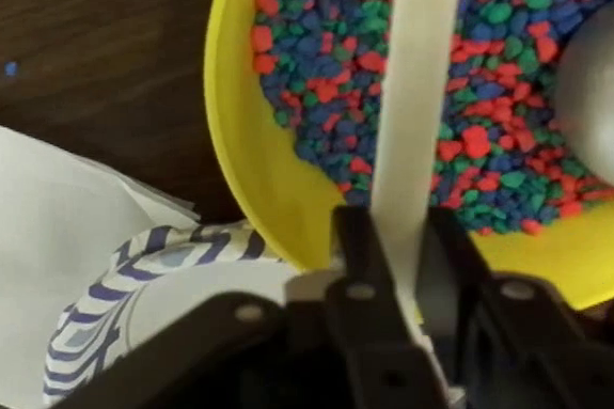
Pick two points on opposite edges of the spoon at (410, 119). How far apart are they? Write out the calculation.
True span ≈ 1.2 cm
Edges: (380, 117), (441, 122)
Span in pixels = √((441 − 380)² + (122 − 117)²) = 61 px
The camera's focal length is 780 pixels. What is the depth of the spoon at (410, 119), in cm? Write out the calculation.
Depth = focal length × true span / span in pixels = 780 × 1.2 / 61 = 15.3 cm
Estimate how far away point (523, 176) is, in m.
0.27
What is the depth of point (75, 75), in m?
0.28
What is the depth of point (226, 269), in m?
0.31
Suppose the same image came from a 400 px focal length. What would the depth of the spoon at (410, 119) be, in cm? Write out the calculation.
Depth = focal length × true span / span in pixels = 400 × 1.2 / 61 = 7.9 cm
